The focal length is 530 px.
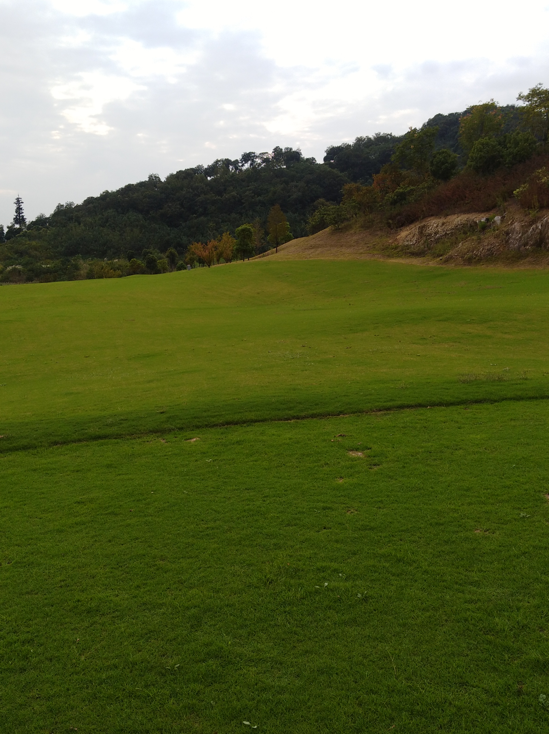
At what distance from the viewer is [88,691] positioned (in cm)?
525

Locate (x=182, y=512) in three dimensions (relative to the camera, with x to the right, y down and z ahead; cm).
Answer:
(-156, 246, 885)

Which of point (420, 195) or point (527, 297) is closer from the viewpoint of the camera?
point (527, 297)

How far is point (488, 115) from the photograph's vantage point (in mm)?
68799

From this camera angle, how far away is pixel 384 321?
26.6 m

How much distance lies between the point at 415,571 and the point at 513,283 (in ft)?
115

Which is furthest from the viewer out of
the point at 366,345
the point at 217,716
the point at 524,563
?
the point at 366,345

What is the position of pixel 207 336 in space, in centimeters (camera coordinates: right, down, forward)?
(-336, -149, 2627)

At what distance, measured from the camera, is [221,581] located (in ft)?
22.8

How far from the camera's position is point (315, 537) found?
7979 mm

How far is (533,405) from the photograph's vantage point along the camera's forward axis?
13.7 metres

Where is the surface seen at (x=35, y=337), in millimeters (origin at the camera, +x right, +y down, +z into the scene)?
(-12227, -1481, 26720)

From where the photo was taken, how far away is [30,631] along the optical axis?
617cm

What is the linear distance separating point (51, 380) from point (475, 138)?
68.2 meters

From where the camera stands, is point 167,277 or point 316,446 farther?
point 167,277

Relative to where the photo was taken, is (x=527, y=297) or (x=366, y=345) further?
(x=527, y=297)

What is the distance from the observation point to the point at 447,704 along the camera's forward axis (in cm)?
501

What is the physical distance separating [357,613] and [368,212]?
65.4 metres

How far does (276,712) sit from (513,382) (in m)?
12.8

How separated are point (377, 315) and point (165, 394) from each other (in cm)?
1522

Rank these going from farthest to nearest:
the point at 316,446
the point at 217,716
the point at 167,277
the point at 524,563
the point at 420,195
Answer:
the point at 420,195 > the point at 167,277 > the point at 316,446 > the point at 524,563 > the point at 217,716

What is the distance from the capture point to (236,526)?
329 inches

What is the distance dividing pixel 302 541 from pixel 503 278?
36.9 meters
